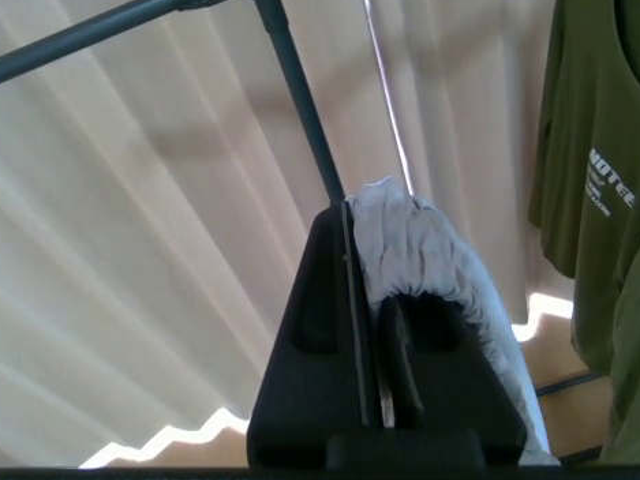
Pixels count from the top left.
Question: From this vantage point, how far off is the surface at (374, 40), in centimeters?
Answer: 58.6 centimeters

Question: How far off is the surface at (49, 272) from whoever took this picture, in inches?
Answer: 29.3 inches

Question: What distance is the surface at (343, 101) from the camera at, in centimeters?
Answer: 64.1 centimeters

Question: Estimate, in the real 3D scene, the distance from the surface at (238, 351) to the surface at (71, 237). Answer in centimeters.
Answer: 42.5 centimeters

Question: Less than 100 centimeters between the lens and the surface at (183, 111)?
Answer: yes

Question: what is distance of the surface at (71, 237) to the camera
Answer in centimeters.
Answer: 71.0 centimeters

